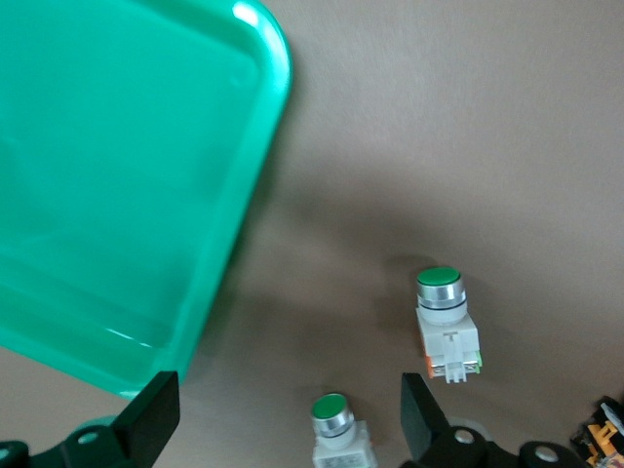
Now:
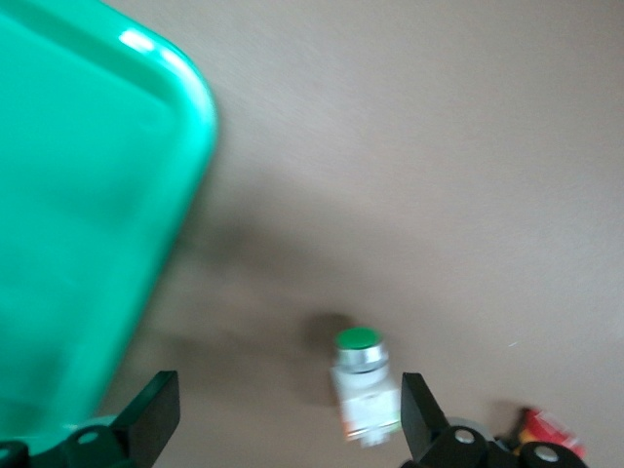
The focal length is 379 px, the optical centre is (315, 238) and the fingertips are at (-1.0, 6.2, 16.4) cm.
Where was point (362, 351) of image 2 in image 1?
[438, 288]
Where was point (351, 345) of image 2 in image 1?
[429, 282]
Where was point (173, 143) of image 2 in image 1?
[256, 95]
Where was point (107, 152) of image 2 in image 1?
[206, 110]
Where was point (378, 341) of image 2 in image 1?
[458, 280]
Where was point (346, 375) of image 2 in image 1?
[426, 311]
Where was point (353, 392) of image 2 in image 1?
[433, 327]
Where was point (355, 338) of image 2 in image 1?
[434, 276]
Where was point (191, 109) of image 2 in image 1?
[271, 60]
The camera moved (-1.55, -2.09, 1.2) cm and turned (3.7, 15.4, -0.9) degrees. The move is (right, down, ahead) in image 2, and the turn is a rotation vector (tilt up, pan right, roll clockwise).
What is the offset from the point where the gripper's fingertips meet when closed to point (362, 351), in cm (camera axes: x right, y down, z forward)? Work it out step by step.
In image 1: (438, 288)
Lens distortion: small
Without the rotation = (438, 288) rotated by (-3.7, -15.4, 0.9) degrees = (332, 311)
Disparity in y = 311 - 351 = -40 px
Pixels from centre = 311 - 238 = 73 px
Depth = (focal length · move down - pixels from centre · move ahead) / disparity = (379 · (-2.09) - 73 · 1.2) / (-40) = (-792.11 - 87.6) / (-40) = -879.71 / (-40) = 22.0 cm
Right of the camera = (x - centre x) · depth / focal length = (362 - 315) · 22.0 / 379 = 2.7 cm
Down from the camera = (y - centre y) · depth / focal length = (351 - 238) · 22.0 / 379 = 6.6 cm
From the fingertips = (right, down, depth) - fingertips = (2.7, 6.6, 22.0) - (-1.0, 6.2, 16.4) = (3.7, 0.4, 5.6) cm
Between the fingers? no
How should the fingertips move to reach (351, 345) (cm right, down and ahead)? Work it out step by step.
In image 1: (429, 282)
Lens distortion: small
Without the rotation = (429, 282) rotated by (-3.7, -15.4, 0.9) degrees = (324, 306)
Disparity in y = 306 - 345 = -39 px
Pixels from centre = 306 - 238 = 68 px
Depth = (focal length · move down - pixels from centre · move ahead) / disparity = (379 · (-2.09) - 68 · 1.2) / (-39) = (-792.11 - 81.6) / (-39) = -873.71 / (-39) = 22.4 cm
Right of the camera = (x - centre x) · depth / focal length = (351 - 315) · 22.4 / 379 = 2.1 cm
Down from the camera = (y - centre y) · depth / focal length = (345 - 238) · 22.4 / 379 = 6.3 cm
From the fingertips = (right, down, depth) - fingertips = (2.1, 6.3, 22.4) - (-1.0, 6.2, 16.4) = (3.1, 0.1, 6.0) cm
Between the fingers? no
